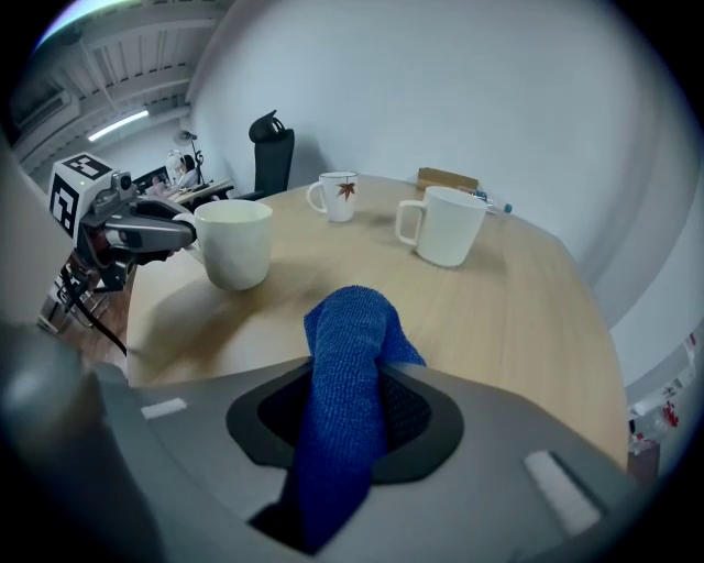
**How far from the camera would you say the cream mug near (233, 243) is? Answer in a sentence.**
The depth at the cream mug near (233, 243) is 15 centimetres.

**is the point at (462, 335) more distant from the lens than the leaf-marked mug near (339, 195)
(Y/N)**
N.

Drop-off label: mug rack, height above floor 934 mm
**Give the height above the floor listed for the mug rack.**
The mug rack is listed at 934 mm above the floor.

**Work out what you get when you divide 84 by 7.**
12

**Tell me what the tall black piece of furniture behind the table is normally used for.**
Sitting on

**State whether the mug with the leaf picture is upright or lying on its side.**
Upright

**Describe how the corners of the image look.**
The corners are dark, with the round edge of a wide fisheye view showing.

